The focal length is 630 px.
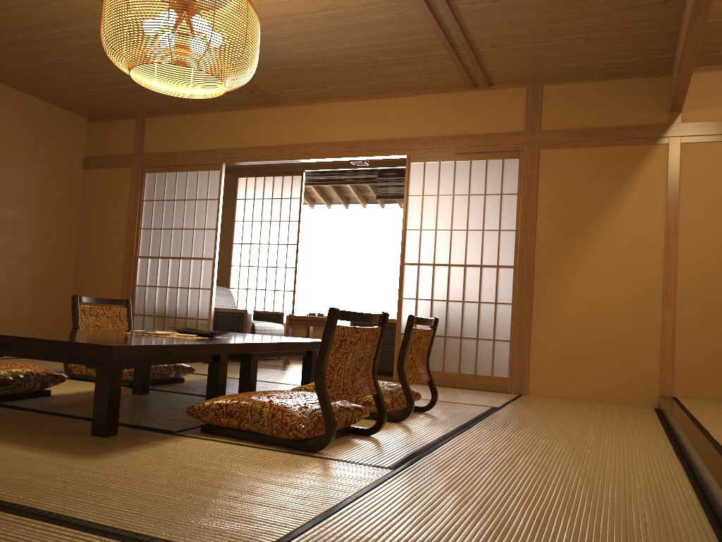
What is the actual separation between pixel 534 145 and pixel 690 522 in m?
3.70

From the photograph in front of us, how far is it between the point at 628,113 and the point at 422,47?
165 centimetres

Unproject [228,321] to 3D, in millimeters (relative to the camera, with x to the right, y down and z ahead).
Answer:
(-1353, 386, 6366)

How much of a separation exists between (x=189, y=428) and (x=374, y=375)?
0.82m

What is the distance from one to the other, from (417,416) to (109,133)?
5045 mm

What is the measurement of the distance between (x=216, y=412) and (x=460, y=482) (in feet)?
3.39

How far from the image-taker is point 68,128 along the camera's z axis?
21.7ft

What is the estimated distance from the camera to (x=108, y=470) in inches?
75.2

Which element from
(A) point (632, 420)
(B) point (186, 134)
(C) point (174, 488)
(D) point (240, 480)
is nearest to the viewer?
(C) point (174, 488)

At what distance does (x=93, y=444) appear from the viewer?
2231mm

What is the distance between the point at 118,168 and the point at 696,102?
5423 millimetres

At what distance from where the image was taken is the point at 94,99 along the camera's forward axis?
244 inches

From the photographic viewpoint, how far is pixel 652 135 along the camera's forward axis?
15.2ft

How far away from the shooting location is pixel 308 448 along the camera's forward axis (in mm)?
2338

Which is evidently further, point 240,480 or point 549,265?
point 549,265

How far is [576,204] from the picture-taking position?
483 cm

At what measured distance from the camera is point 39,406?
294 centimetres

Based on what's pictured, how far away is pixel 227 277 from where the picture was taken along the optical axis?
8007 millimetres

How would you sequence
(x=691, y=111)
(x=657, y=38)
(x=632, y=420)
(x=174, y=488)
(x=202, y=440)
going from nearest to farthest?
(x=174, y=488) < (x=202, y=440) < (x=632, y=420) < (x=657, y=38) < (x=691, y=111)

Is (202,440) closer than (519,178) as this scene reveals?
Yes

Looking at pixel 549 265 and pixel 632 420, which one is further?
pixel 549 265

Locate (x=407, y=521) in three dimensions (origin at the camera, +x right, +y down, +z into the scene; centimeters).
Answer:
(12, 61, 160)

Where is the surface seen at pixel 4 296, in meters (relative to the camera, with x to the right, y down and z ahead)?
(-3.42, 0.13, 5.99)
